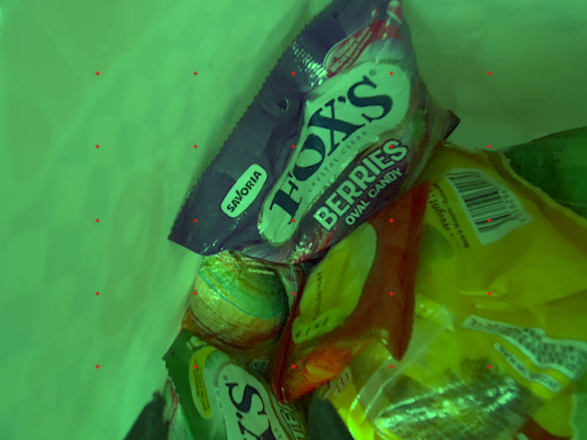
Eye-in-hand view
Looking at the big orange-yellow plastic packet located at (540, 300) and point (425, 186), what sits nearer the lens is the big orange-yellow plastic packet located at (540, 300).
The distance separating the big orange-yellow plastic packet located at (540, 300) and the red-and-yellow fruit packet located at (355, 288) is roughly 0.069 metres.
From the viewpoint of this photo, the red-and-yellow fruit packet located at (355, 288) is 0.194 metres away.
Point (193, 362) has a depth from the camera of 0.192 metres.
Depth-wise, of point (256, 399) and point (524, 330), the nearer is point (524, 330).
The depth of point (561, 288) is 0.168 metres.
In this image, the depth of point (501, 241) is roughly 0.185 metres.
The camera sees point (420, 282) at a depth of 0.183 metres.
